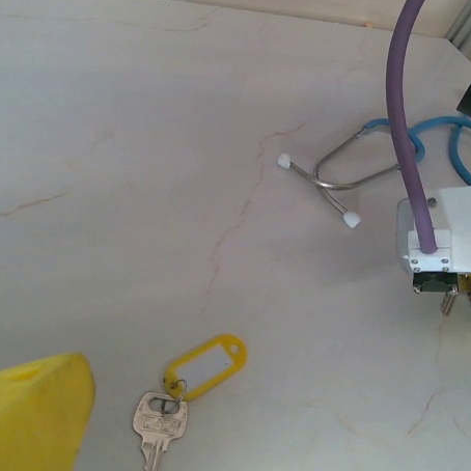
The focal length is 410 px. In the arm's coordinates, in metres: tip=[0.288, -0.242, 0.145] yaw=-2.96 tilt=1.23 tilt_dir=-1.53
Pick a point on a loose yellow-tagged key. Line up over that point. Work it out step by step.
Loose yellow-tagged key: pixel (162, 424)
Going straight down, the gripper lands: below the picture
Offset right in the picture ~ -0.016 m
Offset up in the picture ~ 0.023 m
Picture right, in the arm's axes = (cos(yaw), sin(yaw)) = (cos(-2.96), sin(-2.96)) = (-0.984, -0.181)
Picture up, in the arm's axes = (-sin(yaw), cos(yaw)) = (0.181, -0.984)
Move = offset right * picture right + offset up * picture up = -0.016 * (-0.984, -0.181) + 0.023 * (0.181, -0.984) = (0.020, -0.020) m
New position = tip + move = (0.288, -0.242) + (0.020, -0.020) = (0.308, -0.262) m
Length of the move = sqrt(0.020**2 + (-0.020)**2) = 0.028 m
Lined up to begin with (within 0.02 m)? 0.028 >= 0.02, so no
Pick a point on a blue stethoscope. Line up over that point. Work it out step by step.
Blue stethoscope: pixel (454, 153)
Going straight down, the gripper lands: below the picture
Offset right in the picture ~ 0.241 m
Offset up in the picture ~ 0.324 m
Picture right, in the arm's axes = (cos(yaw), sin(yaw)) = (cos(-2.96), sin(-2.96)) = (-0.984, -0.181)
Picture up, in the arm's axes = (-sin(yaw), cos(yaw)) = (0.181, -0.984)
Move = offset right * picture right + offset up * picture up = 0.241 * (-0.984, -0.181) + 0.324 * (0.181, -0.984) = (-0.178, -0.362) m
New position = tip + move = (0.288, -0.242) + (-0.178, -0.362) = (0.110, -0.604) m
Length of the move = sqrt((-0.178)**2 + (-0.362)**2) = 0.403 m
Lined up to begin with (within 0.02 m)? 0.403 >= 0.02, so no
